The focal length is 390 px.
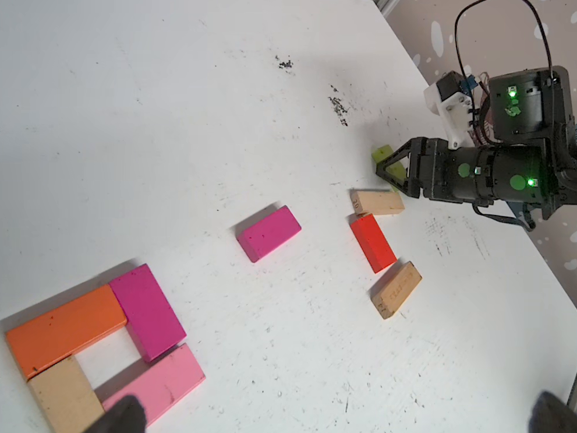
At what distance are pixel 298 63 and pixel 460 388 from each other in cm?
43.4

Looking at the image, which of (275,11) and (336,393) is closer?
(336,393)

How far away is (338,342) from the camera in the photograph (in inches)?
15.05

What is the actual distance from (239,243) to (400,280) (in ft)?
0.618

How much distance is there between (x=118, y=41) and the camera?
407mm

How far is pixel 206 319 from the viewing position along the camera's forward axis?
1.093 ft

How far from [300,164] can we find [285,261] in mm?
120

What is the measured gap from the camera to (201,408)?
305 millimetres

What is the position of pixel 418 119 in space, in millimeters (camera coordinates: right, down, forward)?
(226, -156, 643)

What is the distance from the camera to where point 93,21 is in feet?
1.322

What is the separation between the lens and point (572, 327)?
0.601 m

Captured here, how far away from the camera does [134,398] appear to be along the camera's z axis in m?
0.099

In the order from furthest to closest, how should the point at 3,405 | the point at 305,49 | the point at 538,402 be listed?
the point at 305,49
the point at 3,405
the point at 538,402

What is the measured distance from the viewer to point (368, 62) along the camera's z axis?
25.09 inches

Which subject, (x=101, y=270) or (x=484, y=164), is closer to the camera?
(x=101, y=270)

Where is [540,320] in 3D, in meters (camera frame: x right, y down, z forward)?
(0.387, 0.149, 0.568)

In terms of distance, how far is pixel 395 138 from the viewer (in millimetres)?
583

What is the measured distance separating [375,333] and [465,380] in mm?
134

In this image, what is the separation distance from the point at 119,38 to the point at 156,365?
0.987 feet

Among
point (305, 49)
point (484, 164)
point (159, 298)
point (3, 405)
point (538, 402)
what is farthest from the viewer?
point (305, 49)

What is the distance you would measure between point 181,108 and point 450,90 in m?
0.307

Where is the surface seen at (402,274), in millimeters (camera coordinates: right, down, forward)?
(133, 61, 443)

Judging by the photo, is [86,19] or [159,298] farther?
[86,19]
